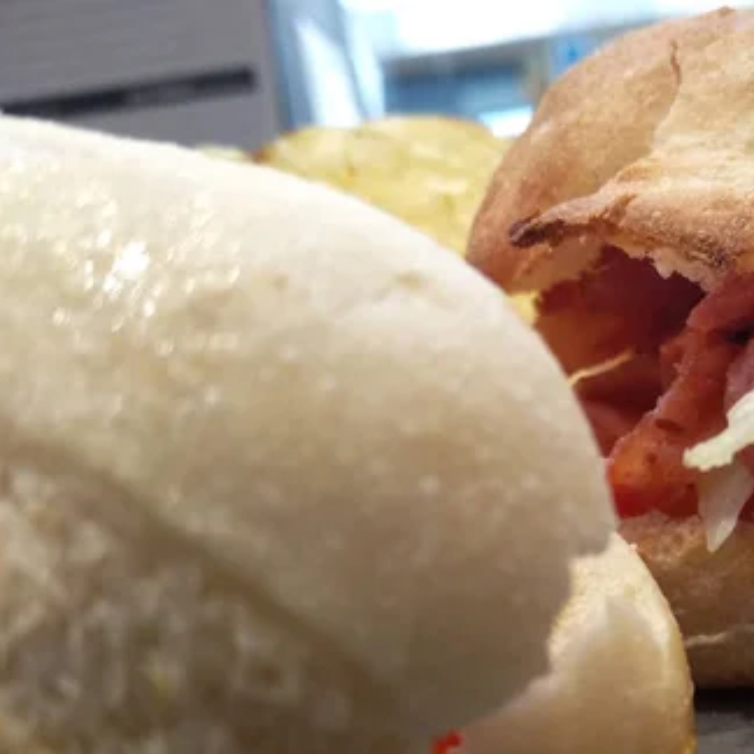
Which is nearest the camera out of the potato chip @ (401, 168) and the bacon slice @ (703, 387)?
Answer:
the bacon slice
